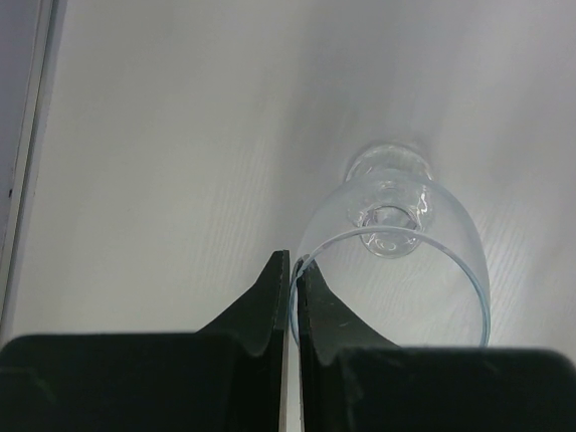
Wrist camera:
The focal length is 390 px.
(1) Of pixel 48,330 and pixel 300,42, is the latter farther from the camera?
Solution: No
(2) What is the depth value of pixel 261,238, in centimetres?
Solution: 33.2
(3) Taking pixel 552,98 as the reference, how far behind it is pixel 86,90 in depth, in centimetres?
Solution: 4.6
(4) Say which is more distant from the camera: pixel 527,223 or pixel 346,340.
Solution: pixel 527,223
